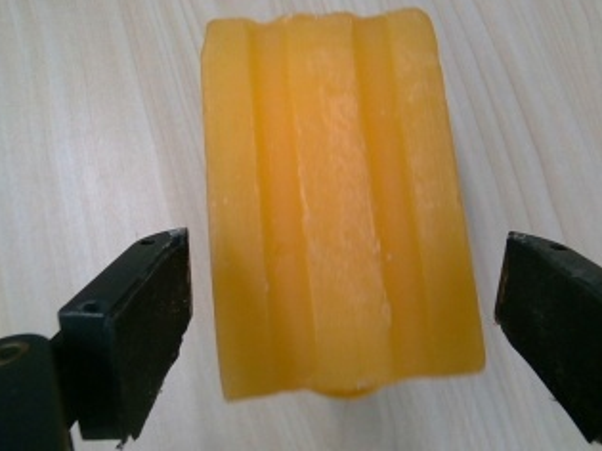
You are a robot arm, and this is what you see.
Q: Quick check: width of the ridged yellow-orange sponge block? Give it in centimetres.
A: 6.9
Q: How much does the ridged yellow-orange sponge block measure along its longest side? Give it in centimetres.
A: 10.6
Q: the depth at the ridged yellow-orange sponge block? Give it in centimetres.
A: 10.9
